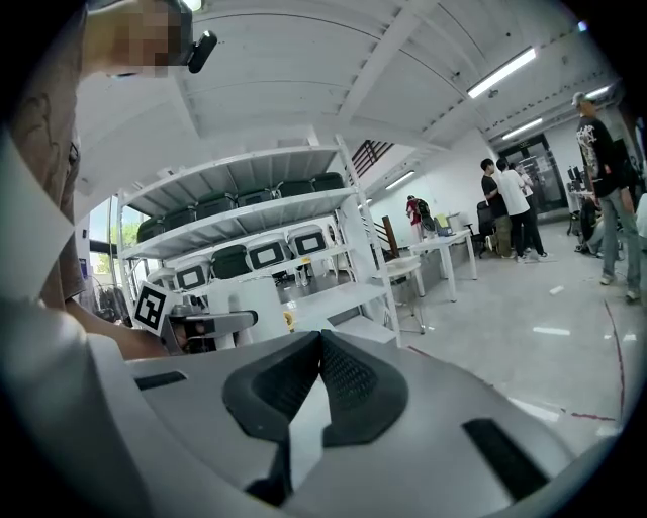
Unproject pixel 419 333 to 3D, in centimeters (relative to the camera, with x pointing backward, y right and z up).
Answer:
(-129.1, 95.2, -77.4)

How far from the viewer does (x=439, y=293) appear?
1.865m

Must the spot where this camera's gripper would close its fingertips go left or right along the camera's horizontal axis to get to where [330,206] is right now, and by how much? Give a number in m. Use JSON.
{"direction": "right", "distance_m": 0.069}

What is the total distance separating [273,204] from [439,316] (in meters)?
1.965

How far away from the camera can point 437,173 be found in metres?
3.383

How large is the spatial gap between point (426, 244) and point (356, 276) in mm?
1076

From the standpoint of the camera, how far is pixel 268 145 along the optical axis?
2575mm

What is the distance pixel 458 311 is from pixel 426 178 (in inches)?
160.79

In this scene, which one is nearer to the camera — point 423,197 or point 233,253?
point 233,253

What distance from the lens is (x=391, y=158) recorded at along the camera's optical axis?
341.5 cm

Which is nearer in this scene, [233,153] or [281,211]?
[281,211]

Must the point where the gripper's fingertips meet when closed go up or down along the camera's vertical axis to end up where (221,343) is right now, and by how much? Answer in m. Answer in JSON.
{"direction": "down", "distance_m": 0.083}

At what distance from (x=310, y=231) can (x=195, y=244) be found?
1.117m

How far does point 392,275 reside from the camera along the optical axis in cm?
126.7

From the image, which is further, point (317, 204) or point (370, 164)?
point (370, 164)

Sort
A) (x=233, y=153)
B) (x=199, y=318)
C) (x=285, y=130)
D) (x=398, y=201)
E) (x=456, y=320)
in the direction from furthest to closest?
1. (x=398, y=201)
2. (x=233, y=153)
3. (x=285, y=130)
4. (x=456, y=320)
5. (x=199, y=318)

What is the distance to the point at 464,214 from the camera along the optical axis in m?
3.019

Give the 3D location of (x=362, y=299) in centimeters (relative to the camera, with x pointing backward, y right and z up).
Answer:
(-114.4, 29.9, -34.1)

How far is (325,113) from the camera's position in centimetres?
175.4

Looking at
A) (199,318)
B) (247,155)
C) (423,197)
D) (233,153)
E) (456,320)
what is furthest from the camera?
(423,197)

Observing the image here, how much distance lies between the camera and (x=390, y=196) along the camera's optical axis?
5.175 metres

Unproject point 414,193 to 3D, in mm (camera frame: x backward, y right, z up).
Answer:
(-4262, 2904, 1993)

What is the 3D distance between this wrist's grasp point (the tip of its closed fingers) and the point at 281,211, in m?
1.224

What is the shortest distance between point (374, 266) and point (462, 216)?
3.505 meters

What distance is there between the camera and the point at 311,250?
120.6 centimetres

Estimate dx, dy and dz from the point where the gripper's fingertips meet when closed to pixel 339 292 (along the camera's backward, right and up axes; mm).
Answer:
(-1343, 154, -303)

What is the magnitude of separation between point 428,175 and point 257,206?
15.965 feet
